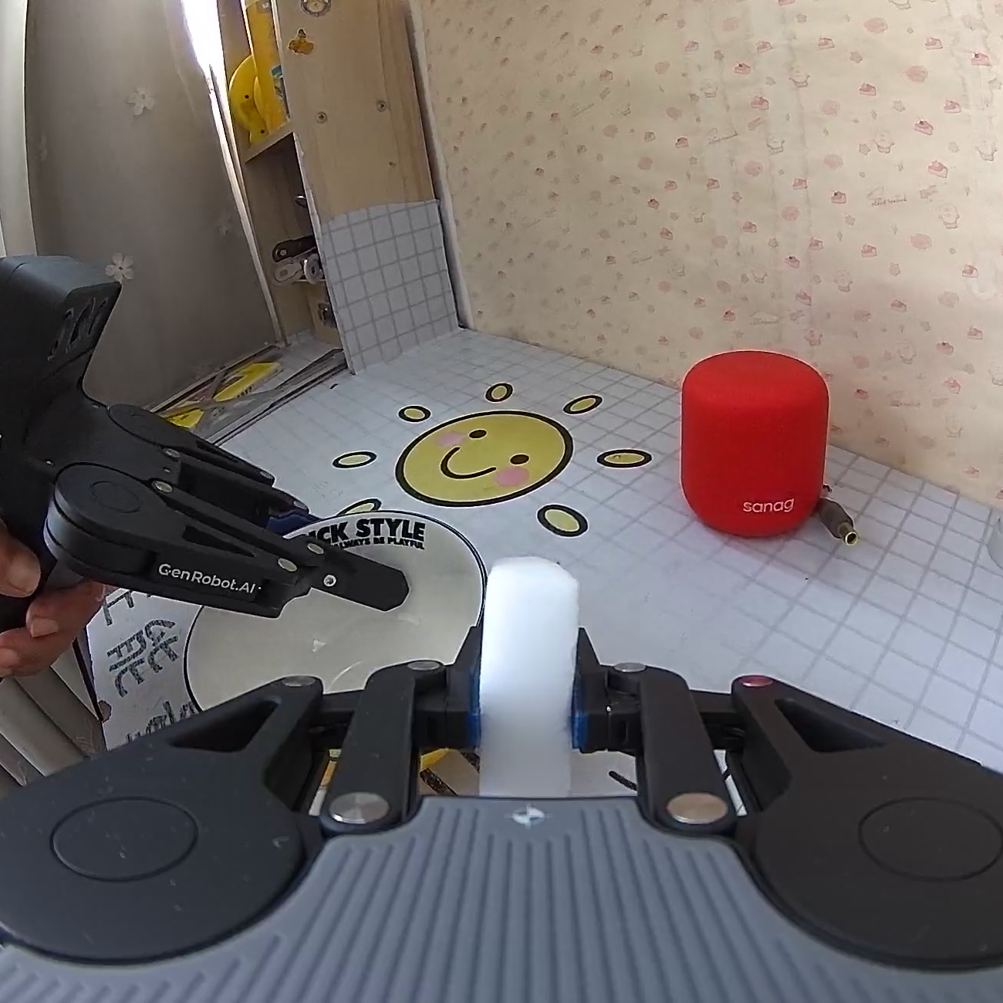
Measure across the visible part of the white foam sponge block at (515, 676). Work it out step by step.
Real size ≈ 1.7 cm
Edge pixels: (480, 675), (573, 680)
Apparent size = √((573 - 480)² + (680 - 675)²) = 93 px
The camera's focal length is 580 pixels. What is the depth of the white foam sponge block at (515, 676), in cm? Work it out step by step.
Distance from the camera = focal length · real size / apparent size = 580 · 1.7 / 93 = 10.6 cm
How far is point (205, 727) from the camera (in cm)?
6.8
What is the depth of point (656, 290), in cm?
40.9
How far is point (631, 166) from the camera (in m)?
0.354
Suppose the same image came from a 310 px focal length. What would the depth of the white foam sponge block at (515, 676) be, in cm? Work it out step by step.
Distance from the camera = focal length · real size / apparent size = 310 · 1.7 / 93 = 5.7 cm
